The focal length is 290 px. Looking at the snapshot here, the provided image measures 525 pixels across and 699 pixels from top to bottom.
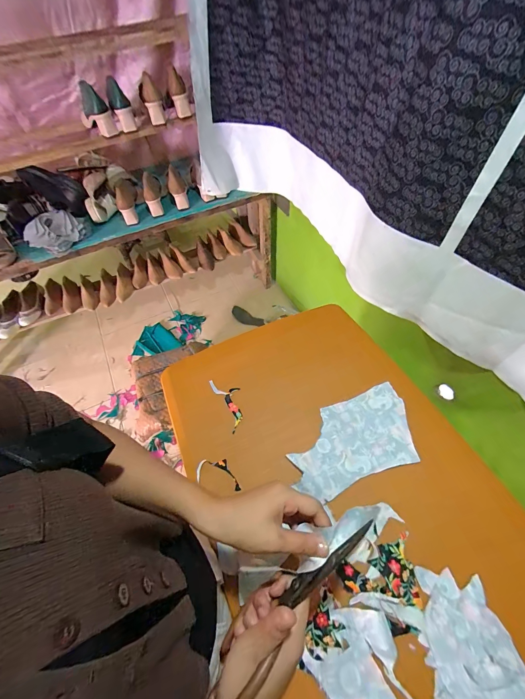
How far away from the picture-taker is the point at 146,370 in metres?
1.149

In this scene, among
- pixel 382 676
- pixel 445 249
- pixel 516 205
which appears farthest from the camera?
pixel 445 249

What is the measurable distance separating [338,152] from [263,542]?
0.927 metres

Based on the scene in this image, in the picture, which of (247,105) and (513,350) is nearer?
(513,350)

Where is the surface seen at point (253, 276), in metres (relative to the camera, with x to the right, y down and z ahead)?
(-0.054, -0.439, 1.743)

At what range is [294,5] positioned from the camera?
2.469 feet

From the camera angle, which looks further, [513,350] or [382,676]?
[513,350]

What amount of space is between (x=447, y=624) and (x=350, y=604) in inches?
5.30

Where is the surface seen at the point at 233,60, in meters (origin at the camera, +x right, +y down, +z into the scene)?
(-0.087, -0.878, 0.882)

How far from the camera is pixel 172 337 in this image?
155.4cm

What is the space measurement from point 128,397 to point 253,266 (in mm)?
979

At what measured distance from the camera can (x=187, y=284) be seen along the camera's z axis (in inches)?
68.11

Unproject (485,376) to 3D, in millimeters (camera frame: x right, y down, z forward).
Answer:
(555, 67, 725)

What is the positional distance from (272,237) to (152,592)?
1373 millimetres

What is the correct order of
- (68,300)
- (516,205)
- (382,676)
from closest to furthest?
1. (382,676)
2. (516,205)
3. (68,300)

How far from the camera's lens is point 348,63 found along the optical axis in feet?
2.171

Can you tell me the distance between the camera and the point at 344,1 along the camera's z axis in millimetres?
606

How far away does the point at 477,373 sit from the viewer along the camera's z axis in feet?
2.426

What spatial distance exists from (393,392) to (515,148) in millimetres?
446

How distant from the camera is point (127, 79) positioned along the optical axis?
3.521 feet

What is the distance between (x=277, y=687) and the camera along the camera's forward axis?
0.229m

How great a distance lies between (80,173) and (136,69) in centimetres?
43.0
